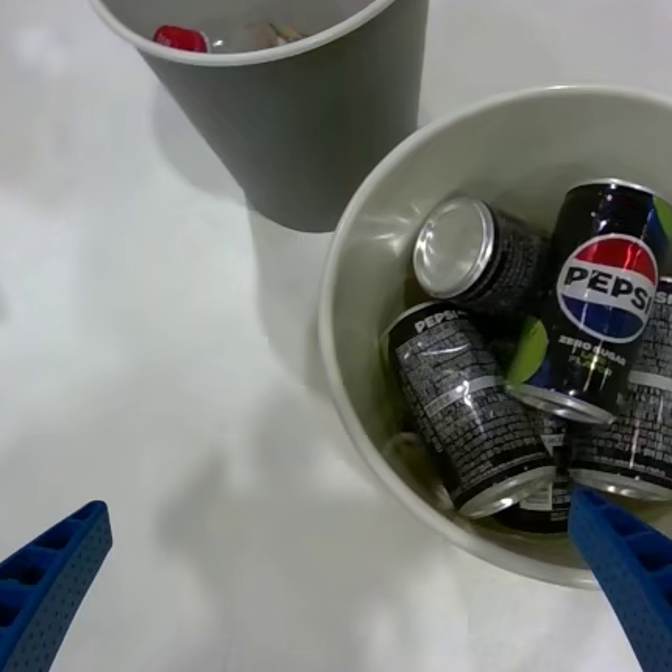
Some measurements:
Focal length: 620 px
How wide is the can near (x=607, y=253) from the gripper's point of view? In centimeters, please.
approximately 4.5 centimeters
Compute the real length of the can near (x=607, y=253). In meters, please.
approximately 0.113 meters
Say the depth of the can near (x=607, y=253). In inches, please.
approximately 10.9 inches
